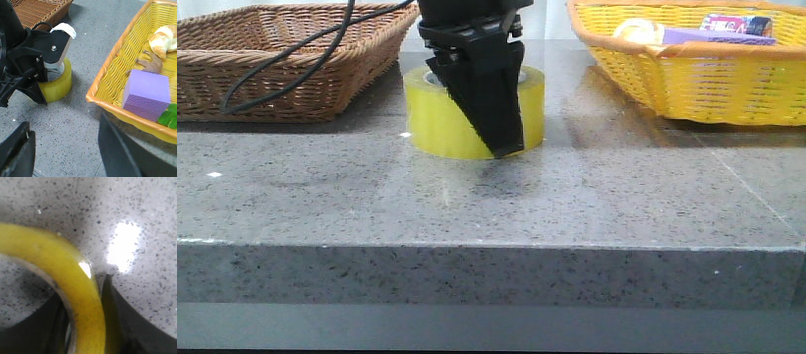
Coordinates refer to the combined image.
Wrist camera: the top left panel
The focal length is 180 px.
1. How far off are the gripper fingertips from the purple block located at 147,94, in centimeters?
21.6 centimeters
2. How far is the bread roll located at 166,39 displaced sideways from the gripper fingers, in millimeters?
227 millimeters to the right
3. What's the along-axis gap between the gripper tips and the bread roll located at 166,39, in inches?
12.8 inches
